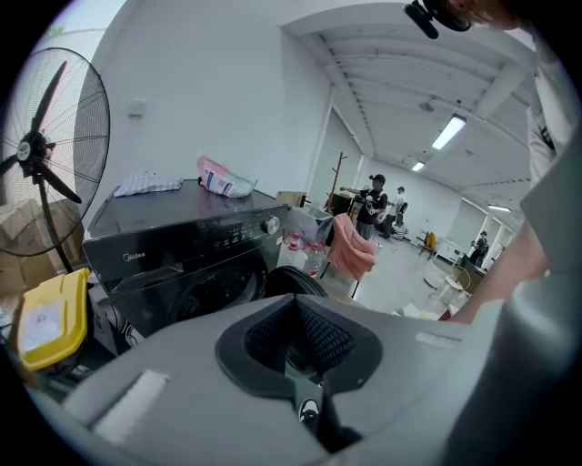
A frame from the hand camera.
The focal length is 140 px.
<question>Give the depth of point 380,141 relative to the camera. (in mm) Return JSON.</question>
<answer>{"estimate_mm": 3123}</answer>
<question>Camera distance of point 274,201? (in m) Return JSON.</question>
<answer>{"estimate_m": 0.511}</answer>
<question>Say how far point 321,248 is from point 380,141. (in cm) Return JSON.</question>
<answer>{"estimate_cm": 392.7}</answer>
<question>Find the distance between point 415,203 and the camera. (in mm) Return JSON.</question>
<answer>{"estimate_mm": 3721}</answer>
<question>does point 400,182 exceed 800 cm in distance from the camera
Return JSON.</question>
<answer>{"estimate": false}</answer>
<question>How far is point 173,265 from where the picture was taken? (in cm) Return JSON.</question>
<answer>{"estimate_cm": 24.2}</answer>
